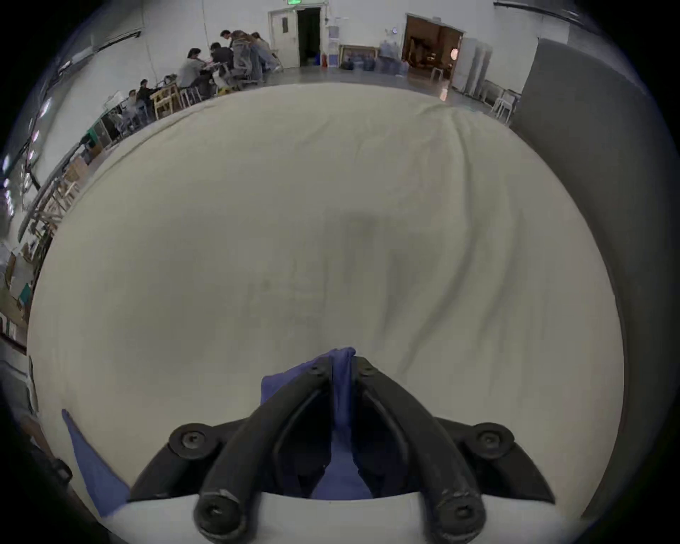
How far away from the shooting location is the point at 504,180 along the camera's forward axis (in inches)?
12.18

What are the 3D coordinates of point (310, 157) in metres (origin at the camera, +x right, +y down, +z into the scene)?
(-0.051, -0.202, 0.316)

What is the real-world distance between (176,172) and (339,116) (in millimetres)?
359

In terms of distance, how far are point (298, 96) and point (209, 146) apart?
24.7 centimetres

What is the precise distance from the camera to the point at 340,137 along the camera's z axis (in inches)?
12.51

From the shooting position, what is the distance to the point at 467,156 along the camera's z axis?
0.31 meters

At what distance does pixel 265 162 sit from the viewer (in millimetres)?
313

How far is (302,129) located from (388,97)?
0.26 m

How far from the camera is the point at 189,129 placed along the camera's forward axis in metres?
0.34

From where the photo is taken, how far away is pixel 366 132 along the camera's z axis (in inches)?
12.41

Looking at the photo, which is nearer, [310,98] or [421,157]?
[421,157]

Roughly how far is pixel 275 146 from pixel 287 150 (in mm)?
28

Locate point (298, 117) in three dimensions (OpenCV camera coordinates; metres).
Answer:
(-0.088, -0.325, 0.335)

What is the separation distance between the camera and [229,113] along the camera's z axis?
35.4 cm

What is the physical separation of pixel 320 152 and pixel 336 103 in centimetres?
17.2

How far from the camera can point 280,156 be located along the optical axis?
0.32m

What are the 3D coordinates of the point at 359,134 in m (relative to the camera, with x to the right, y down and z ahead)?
(0.037, -0.256, 0.316)

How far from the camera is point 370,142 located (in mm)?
316

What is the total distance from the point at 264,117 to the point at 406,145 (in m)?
0.31

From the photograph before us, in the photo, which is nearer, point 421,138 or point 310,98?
point 421,138
